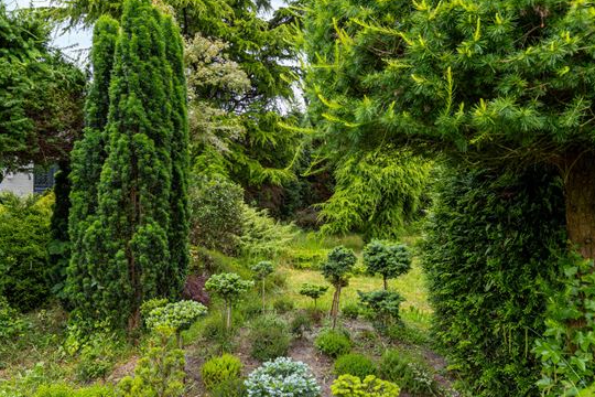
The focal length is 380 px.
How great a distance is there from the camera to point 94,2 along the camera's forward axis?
910cm

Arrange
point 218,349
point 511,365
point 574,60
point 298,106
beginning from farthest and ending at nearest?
point 298,106, point 218,349, point 511,365, point 574,60

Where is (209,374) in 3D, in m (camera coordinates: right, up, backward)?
(-0.66, -1.32, -2.85)

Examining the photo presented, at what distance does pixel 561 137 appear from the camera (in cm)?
141

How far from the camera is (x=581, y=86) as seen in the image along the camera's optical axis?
136cm

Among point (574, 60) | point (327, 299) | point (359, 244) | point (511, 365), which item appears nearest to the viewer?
point (574, 60)

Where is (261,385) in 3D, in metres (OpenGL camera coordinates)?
(-0.20, -1.07, -2.17)

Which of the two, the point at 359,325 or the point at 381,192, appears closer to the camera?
the point at 359,325

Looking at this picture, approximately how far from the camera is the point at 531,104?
1363 millimetres

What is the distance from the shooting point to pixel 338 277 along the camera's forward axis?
395 cm

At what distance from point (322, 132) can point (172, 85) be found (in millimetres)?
2917

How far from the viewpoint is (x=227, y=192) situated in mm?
6991

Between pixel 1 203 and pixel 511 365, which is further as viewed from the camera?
pixel 1 203

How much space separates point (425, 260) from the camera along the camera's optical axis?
3.49 meters

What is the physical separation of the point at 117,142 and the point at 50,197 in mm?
3766

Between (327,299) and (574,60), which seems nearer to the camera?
(574,60)

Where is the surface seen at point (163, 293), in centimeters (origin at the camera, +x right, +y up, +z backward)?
(-138, -99, -394)

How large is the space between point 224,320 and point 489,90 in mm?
3203

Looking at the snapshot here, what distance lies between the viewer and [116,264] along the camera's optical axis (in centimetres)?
363

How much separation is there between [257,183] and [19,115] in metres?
7.71

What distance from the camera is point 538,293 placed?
7.94 ft

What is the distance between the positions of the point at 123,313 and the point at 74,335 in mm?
527

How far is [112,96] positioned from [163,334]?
2344 millimetres
